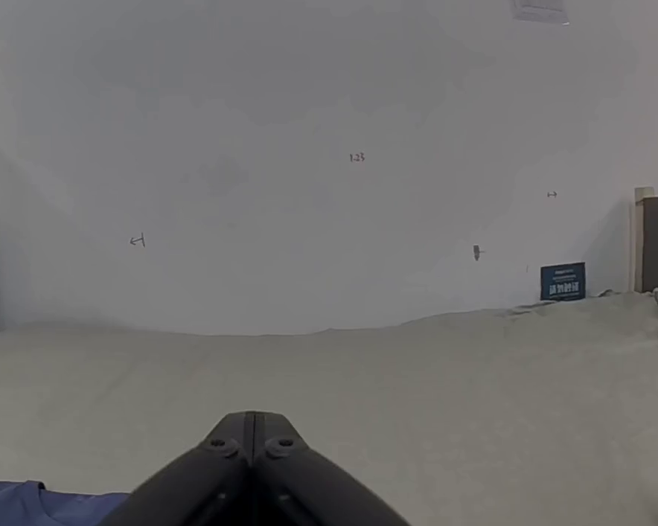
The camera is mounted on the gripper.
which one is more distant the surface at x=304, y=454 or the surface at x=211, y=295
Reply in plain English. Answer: That's the surface at x=211, y=295.
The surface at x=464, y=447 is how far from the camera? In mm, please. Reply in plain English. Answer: Approximately 523 millimetres.
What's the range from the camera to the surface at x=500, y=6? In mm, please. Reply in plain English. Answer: Approximately 1117 millimetres.
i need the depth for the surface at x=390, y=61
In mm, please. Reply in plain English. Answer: Roughly 1120 millimetres from the viewpoint.
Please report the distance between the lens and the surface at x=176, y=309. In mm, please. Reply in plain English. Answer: The depth is 1168 millimetres.
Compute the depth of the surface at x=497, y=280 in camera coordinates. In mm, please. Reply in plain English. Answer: It's 1222 millimetres away.
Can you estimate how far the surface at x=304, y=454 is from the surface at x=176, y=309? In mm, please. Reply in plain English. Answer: Just about 1168 millimetres.
